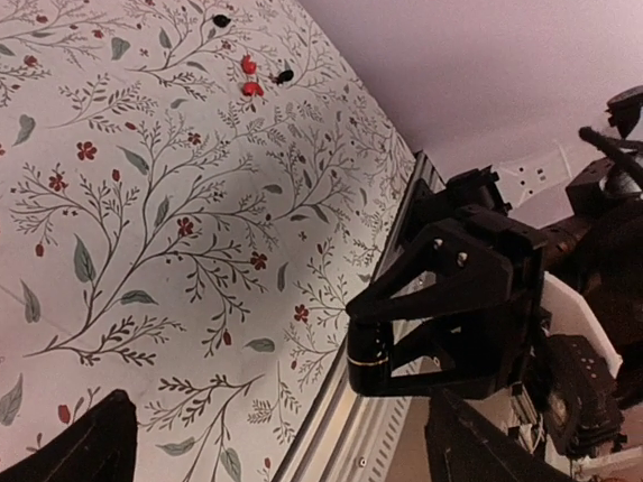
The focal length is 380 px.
Which way should the end effector shift to line up with the floral cloth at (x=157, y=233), left or right?
a. left b. right
-> a.
what's the forward distance to the floral cloth from the fingertips along the approach axis
a. 9 cm b. 18 cm
-> b.
